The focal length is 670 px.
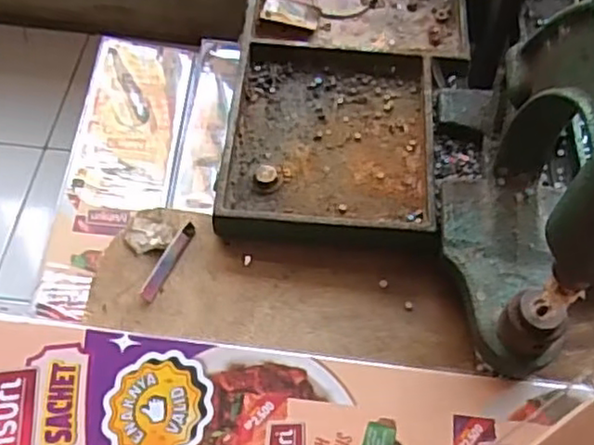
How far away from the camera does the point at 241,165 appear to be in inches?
16.64

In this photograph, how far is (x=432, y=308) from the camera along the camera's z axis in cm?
38.8

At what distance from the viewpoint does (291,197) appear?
0.41 meters

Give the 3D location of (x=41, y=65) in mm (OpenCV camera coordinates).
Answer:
(-560, -345, 1493)

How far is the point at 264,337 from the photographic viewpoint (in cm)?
37.6

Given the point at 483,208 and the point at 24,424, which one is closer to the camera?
the point at 24,424

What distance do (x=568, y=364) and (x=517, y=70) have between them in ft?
0.56

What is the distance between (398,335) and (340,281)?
47 millimetres

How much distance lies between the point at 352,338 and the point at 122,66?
74.6 centimetres

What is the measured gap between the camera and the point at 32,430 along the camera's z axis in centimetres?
34.1

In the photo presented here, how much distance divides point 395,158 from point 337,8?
14.6cm

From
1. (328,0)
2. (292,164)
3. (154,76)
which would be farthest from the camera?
(154,76)

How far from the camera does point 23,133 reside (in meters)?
1.41

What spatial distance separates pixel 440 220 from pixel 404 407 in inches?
4.28

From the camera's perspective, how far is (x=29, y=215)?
4.312ft

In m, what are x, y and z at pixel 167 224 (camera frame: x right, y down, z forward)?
(-0.078, 0.001, 0.407)

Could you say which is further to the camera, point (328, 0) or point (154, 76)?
point (154, 76)

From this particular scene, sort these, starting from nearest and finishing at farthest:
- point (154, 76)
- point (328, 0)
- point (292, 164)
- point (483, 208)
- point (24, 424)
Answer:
point (24, 424)
point (483, 208)
point (292, 164)
point (328, 0)
point (154, 76)

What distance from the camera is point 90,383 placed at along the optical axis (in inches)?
13.89

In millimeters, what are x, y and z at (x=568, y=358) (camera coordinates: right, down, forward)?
(157, 79, 377)

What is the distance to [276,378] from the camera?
1.176 feet

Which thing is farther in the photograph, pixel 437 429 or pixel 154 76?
pixel 154 76

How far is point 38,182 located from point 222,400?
111.7cm
